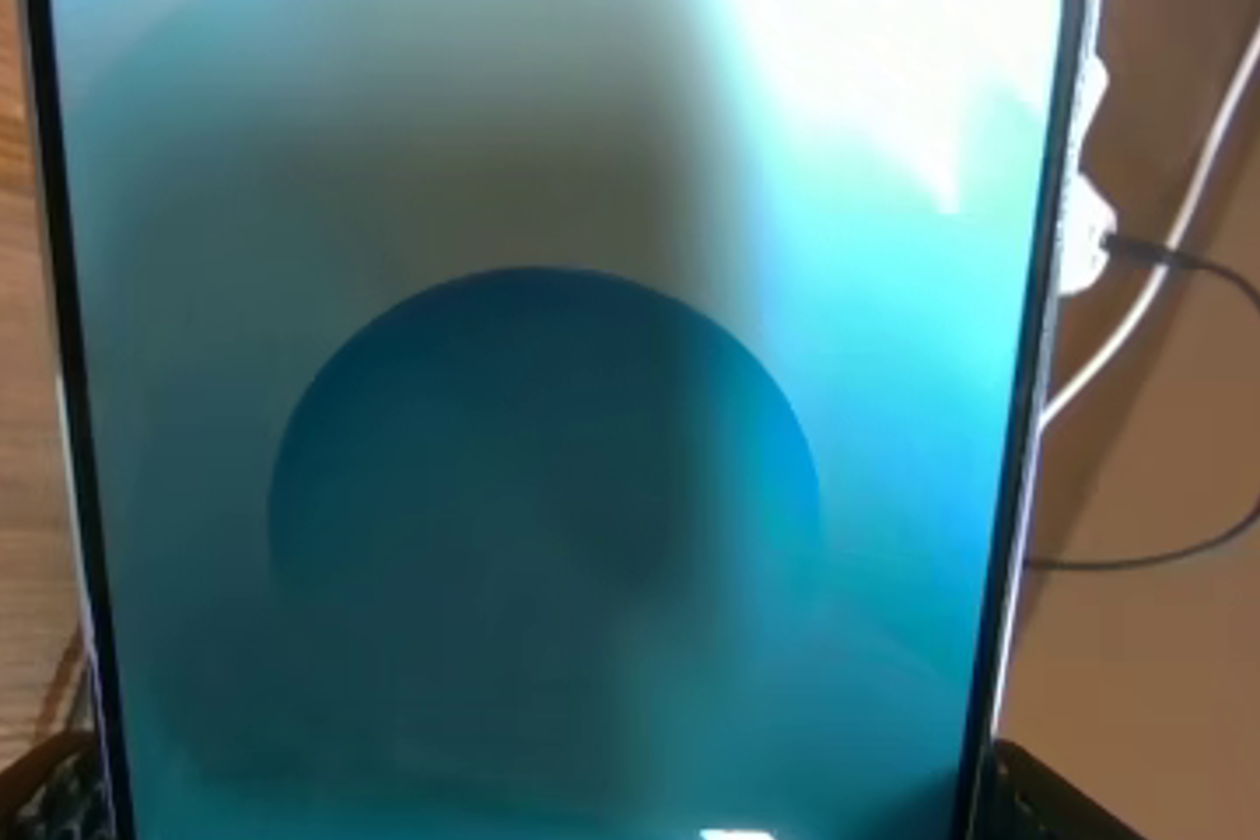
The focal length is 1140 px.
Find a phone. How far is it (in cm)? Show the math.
Pixel: (551, 148)
Edges: (68, 439), (1034, 439)
Span in the image = 1034 - 68 = 966 px
Real span ≈ 7.0 cm
Depth = focal length * real span / span in the image = 1140 * 7.0 / 966 = 8.3 cm
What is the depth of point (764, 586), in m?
0.085
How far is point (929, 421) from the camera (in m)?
0.081
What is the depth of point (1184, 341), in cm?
81.2
